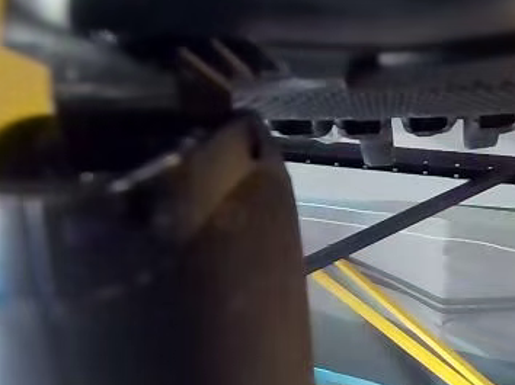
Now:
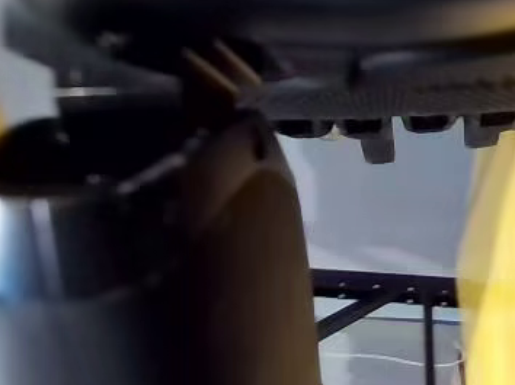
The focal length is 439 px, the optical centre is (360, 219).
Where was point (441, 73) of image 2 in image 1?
on the gripper
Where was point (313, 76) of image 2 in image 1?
on the gripper
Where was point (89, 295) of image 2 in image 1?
on the gripper
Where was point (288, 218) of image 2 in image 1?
on the gripper
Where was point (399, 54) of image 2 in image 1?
on the gripper
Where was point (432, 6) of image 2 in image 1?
on the gripper
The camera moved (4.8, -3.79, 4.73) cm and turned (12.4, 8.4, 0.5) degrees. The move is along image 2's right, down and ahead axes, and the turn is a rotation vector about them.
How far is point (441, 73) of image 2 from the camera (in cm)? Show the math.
In image 1: it moves with the camera, so can't triangulate
Estimated depth ~ 6.2 cm
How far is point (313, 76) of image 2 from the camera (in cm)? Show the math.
In image 1: it moves with the camera, so can't triangulate
Estimated depth ~ 6.1 cm
